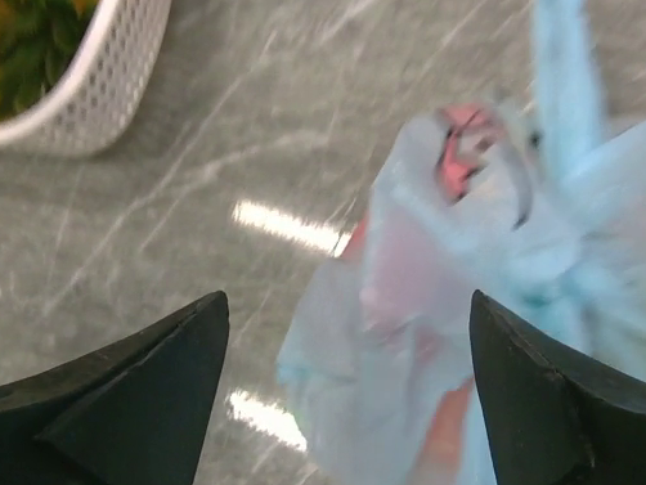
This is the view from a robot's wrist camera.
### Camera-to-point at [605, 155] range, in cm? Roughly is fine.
21

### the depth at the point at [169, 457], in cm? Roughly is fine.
11

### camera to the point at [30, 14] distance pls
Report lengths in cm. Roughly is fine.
36

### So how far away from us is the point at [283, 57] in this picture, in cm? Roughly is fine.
39

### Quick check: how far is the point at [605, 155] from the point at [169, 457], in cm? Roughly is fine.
20

